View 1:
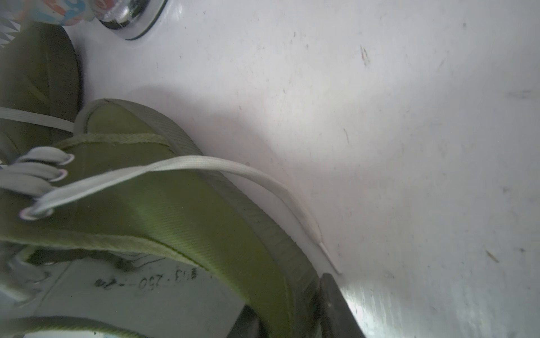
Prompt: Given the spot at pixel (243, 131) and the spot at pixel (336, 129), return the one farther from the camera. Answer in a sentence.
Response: When the spot at pixel (243, 131) and the spot at pixel (336, 129) are compared by camera distance, the farther is the spot at pixel (243, 131).

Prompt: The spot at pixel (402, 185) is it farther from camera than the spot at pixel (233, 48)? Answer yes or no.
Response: no

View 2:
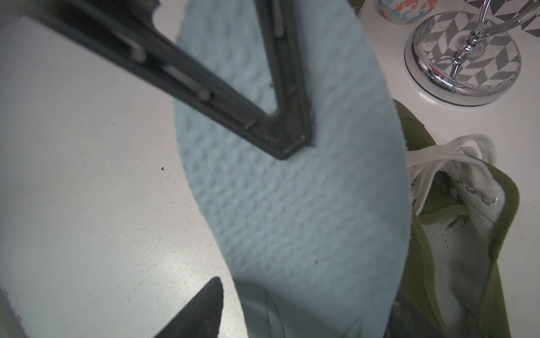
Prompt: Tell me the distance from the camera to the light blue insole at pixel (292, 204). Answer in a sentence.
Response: The light blue insole at pixel (292, 204) sits 63 mm from the camera.

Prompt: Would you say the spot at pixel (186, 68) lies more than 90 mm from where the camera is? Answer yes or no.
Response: no

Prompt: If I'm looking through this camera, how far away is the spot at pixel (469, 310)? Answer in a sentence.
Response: Along the camera's viewing axis, the spot at pixel (469, 310) is 177 mm out.

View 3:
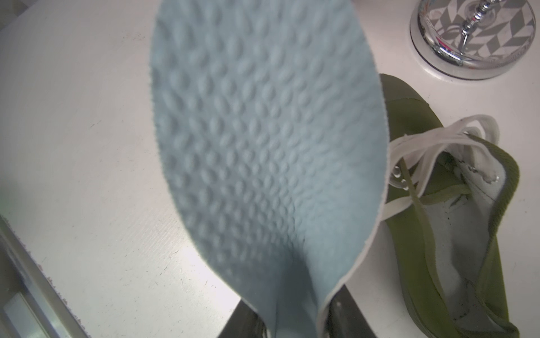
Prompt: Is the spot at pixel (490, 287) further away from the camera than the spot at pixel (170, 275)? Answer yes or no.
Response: no

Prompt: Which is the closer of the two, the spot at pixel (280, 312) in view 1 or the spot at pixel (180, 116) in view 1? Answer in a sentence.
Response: Of the spot at pixel (180, 116) in view 1 and the spot at pixel (280, 312) in view 1, the one nearer the lens is the spot at pixel (280, 312) in view 1.

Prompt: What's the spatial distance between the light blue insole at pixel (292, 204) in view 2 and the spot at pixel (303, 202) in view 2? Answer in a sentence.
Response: Measured in 3D, the distance from the light blue insole at pixel (292, 204) in view 2 to the spot at pixel (303, 202) in view 2 is 4 mm.

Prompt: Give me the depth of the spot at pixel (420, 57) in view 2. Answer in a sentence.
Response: From the lens, the spot at pixel (420, 57) in view 2 is about 269 mm away.

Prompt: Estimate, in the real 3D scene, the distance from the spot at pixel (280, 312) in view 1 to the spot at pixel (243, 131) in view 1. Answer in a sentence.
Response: The segment joining the spot at pixel (280, 312) in view 1 and the spot at pixel (243, 131) in view 1 has a length of 107 mm.

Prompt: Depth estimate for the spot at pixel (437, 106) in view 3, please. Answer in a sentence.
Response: The scene depth at the spot at pixel (437, 106) in view 3 is 248 mm.

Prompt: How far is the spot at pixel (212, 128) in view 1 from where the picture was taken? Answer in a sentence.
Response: The camera sees the spot at pixel (212, 128) in view 1 at a depth of 153 mm.

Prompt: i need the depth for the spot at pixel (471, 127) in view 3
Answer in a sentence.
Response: The spot at pixel (471, 127) in view 3 appears at a camera distance of 140 mm.

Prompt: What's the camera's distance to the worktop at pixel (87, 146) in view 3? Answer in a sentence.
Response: The worktop at pixel (87, 146) in view 3 is at a depth of 255 mm.

